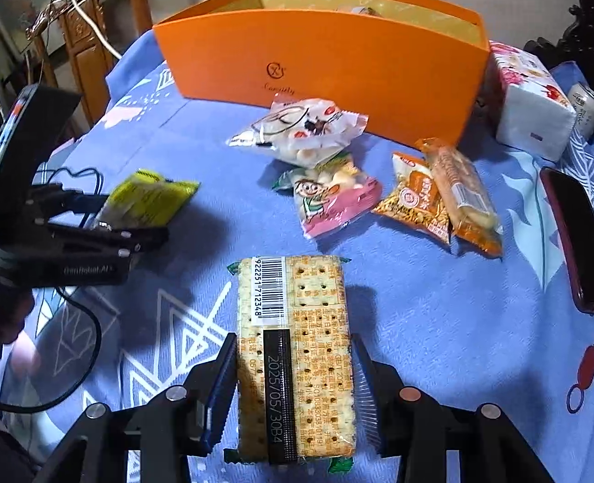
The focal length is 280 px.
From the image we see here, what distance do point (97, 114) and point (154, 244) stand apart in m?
0.74

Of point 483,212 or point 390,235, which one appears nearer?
point 483,212

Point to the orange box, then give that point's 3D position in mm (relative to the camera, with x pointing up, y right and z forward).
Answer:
(325, 62), at (150, 24, 201)

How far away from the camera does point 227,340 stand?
104mm

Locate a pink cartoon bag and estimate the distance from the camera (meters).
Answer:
[330,195], 0.180 meters

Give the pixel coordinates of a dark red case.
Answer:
(577, 241)

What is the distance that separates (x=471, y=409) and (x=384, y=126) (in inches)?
9.07

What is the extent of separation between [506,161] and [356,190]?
181mm

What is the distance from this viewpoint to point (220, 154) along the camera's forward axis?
25.1cm

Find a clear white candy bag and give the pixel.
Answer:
(300, 133)

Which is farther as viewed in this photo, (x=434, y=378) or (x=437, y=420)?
(x=434, y=378)

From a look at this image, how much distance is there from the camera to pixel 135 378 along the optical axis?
5.85 inches

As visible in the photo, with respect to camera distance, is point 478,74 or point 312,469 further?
point 478,74

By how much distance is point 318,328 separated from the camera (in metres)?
0.11

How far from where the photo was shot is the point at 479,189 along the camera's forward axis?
16.9 centimetres

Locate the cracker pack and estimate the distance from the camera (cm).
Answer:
[293, 355], 10.4 cm

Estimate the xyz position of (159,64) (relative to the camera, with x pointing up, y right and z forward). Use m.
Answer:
(0.368, -0.274, 0.443)

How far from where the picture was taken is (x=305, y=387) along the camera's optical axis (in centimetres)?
9.6

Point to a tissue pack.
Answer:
[531,103]

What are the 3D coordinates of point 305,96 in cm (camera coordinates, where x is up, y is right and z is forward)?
(13.8, 0.8, 24.4)

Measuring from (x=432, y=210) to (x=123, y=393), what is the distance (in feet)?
0.82

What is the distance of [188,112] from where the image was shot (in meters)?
0.30

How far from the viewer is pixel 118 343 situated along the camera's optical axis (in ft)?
0.54
